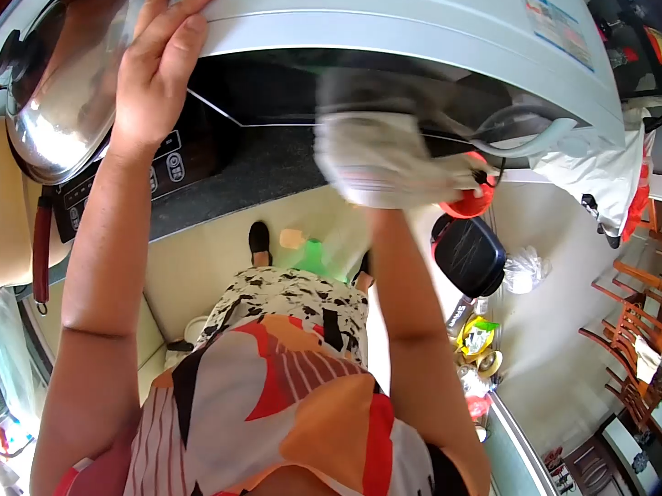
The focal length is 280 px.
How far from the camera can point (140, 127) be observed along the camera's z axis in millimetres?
143

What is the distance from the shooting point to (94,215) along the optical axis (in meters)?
0.159

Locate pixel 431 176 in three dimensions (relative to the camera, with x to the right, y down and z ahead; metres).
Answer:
(0.145, -0.101, 0.372)

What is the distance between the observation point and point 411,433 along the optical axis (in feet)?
0.631

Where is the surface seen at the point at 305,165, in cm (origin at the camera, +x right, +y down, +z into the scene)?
(-3.5, -12.1, 40.1)

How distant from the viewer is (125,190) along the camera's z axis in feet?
0.531

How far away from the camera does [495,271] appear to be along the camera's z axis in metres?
1.221

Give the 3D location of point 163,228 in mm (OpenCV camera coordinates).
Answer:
(-282, -36, 415)

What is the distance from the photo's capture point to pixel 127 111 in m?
0.132

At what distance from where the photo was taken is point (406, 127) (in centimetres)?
28.2

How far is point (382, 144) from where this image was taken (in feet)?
0.924

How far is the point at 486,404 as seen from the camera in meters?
1.356
